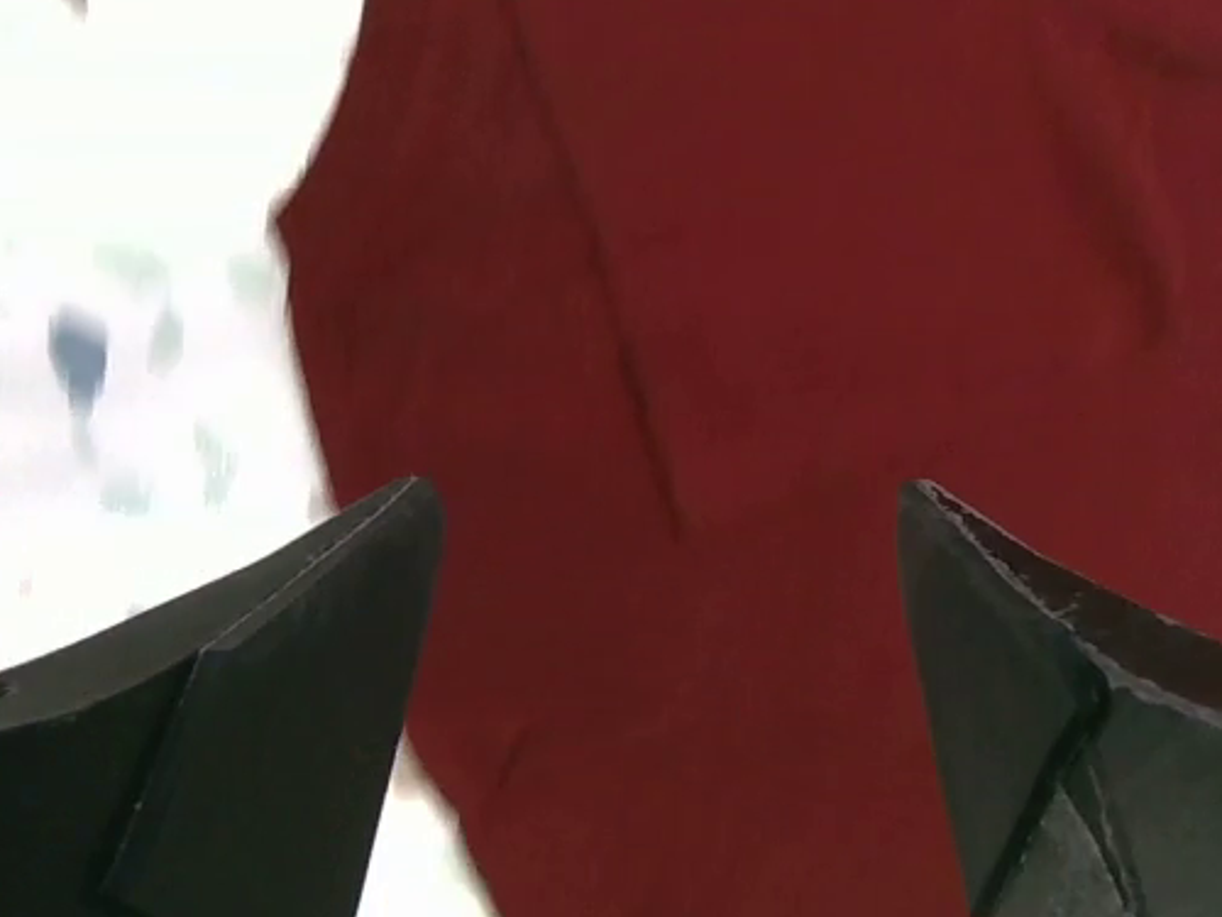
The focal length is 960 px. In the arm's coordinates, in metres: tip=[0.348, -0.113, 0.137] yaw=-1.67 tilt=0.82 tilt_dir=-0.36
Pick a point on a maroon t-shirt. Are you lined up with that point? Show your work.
Maroon t-shirt: pixel (834, 125)
Going straight down, the gripper lands at: (564, 406)
Offset right in the image ≈ 0.080 m
Offset up in the image ≈ 0.081 m
Image right, in the arm's axes = (cos(yaw), sin(yaw)) = (cos(-1.67), sin(-1.67)) = (-0.099, -0.995)
Image up, in the arm's axes = (-sin(yaw), cos(yaw)) = (0.995, -0.099)
Move = offset right × image right + offset up × image up = 0.080 × (-0.099, -0.995) + 0.081 × (0.995, -0.099) = (0.073, -0.088) m
Target = tip + move = (0.348, -0.113) + (0.073, -0.088) = (0.421, -0.201) m
Distance to move = √(0.073² + (-0.088)²) = 0.114 m
Lined up (within 0.02 m)? 0.114 ≥ 0.02, so no
